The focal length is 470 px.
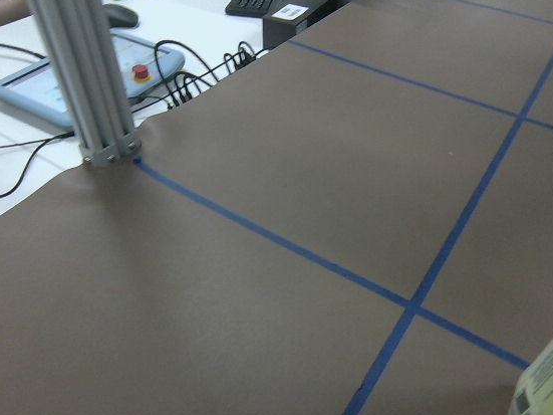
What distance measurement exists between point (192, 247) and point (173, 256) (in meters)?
0.019

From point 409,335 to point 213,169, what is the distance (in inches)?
10.06

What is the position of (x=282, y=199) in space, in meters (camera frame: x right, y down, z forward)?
(0.006, -0.008, 0.478)

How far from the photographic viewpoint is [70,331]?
0.400 meters

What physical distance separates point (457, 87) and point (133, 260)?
16.91 inches

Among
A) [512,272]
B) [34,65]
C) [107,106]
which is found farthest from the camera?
[34,65]

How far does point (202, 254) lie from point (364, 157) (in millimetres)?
207

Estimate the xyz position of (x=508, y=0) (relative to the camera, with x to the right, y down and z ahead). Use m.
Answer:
(0.339, -0.302, 0.679)

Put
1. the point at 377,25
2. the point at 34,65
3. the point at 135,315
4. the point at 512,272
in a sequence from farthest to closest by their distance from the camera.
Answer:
the point at 34,65
the point at 377,25
the point at 512,272
the point at 135,315

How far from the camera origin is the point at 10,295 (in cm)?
41.3

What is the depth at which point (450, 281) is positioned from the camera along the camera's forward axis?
43.7 centimetres

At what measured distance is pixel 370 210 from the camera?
1.559 ft

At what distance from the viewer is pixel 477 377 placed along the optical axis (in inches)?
15.44

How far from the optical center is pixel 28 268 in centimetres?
42.8

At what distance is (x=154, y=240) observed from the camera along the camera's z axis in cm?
44.8

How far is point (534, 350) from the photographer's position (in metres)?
0.406

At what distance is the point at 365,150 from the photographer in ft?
1.693

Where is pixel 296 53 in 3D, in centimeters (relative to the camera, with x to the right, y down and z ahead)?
(2.6, -19.5, 59.8)

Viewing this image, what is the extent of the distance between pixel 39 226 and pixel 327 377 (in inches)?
11.96

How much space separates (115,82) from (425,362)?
40.0cm

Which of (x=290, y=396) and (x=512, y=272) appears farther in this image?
(x=512, y=272)

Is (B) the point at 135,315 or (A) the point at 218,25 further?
(A) the point at 218,25

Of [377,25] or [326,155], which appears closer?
[326,155]
